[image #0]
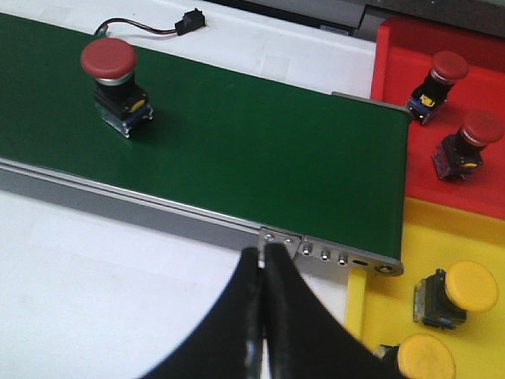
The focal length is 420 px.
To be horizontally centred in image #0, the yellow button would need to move left.
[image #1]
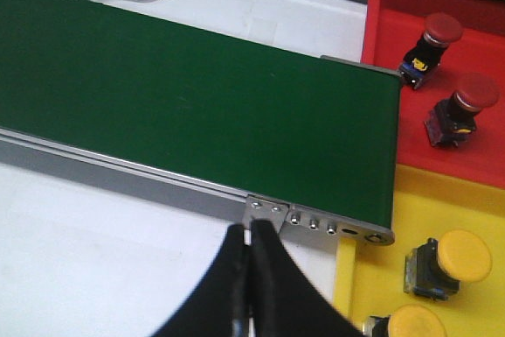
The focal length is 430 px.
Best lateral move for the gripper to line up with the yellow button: right.
